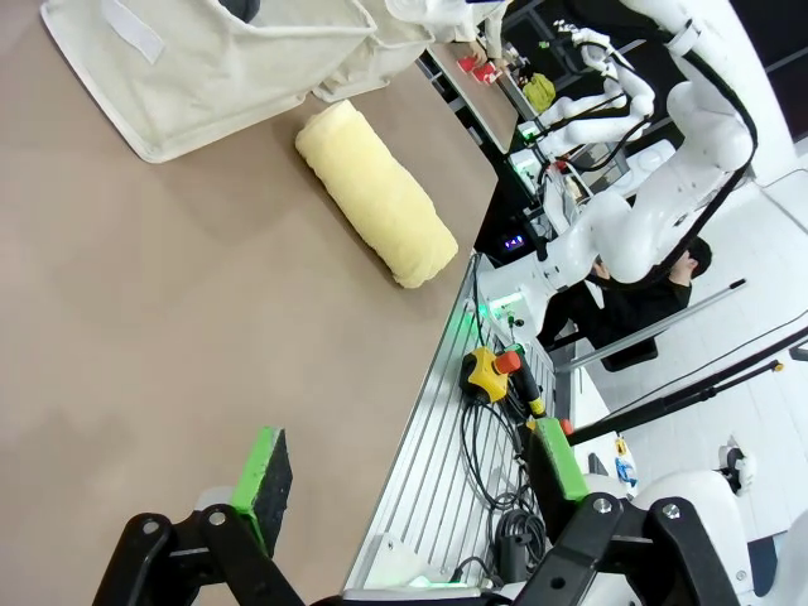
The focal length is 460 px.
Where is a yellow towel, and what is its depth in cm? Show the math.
Pixel: (376, 192)
Edge pixels: (314, 116), (439, 272)
Apparent size = √((439 - 314)² + (272 - 116)²) = 200 px
Physical size ≈ 21.1 cm
Distance from the camera = focal length · physical size / apparent size = 460 · 21.1 / 200 = 48.5 cm
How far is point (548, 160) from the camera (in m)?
2.080
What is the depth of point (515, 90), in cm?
274.6
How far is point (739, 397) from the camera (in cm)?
188.0
